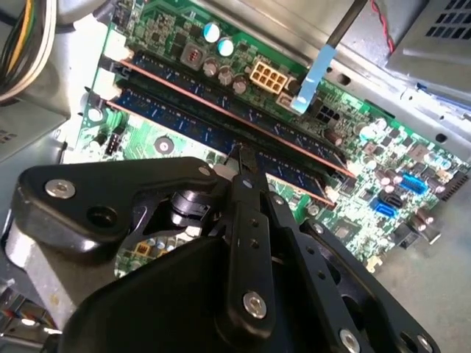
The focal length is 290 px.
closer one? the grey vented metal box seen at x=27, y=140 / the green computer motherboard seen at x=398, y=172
The grey vented metal box.

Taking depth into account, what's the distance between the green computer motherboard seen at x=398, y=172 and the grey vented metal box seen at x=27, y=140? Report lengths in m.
0.224 m.

